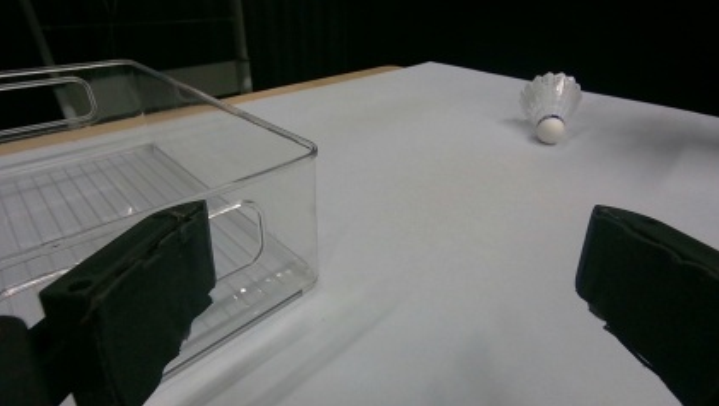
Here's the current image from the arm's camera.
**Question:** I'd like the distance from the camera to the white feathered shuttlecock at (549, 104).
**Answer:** ~39.2 cm

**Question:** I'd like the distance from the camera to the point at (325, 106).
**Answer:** ~46.3 cm

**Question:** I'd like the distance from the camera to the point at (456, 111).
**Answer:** ~46.8 cm

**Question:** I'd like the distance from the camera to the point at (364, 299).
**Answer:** ~19.6 cm

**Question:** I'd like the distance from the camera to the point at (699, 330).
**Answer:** ~6.0 cm

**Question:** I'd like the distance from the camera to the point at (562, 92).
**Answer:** ~39.5 cm

